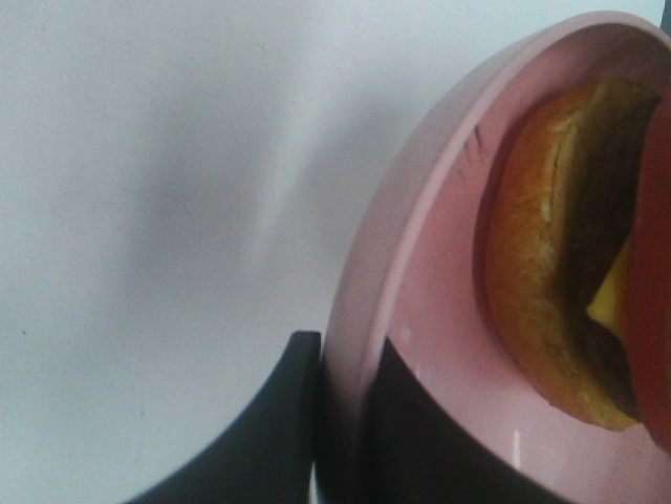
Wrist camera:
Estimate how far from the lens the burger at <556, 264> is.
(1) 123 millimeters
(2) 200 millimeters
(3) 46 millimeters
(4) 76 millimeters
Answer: 1
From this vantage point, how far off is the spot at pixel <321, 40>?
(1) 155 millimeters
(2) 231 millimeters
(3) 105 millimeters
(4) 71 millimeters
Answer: 2
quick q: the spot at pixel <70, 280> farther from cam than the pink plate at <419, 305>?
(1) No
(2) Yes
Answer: 2
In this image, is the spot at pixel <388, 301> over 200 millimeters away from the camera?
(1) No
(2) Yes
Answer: 1
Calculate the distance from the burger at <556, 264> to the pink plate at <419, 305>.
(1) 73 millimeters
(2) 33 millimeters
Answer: 2
